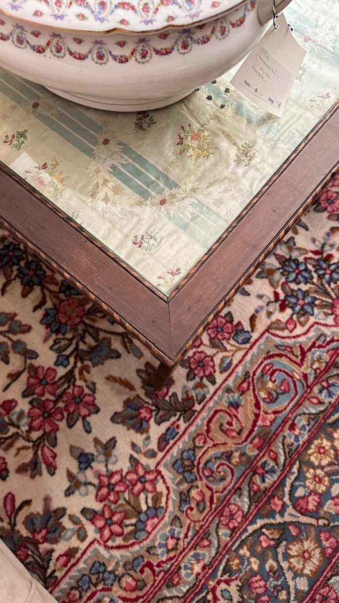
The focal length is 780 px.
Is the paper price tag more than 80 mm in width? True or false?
false
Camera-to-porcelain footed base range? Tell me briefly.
750 mm, roughly.
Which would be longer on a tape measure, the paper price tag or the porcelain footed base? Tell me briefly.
The porcelain footed base is bigger in reality.
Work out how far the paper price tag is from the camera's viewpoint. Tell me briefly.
Looks like 761 mm.
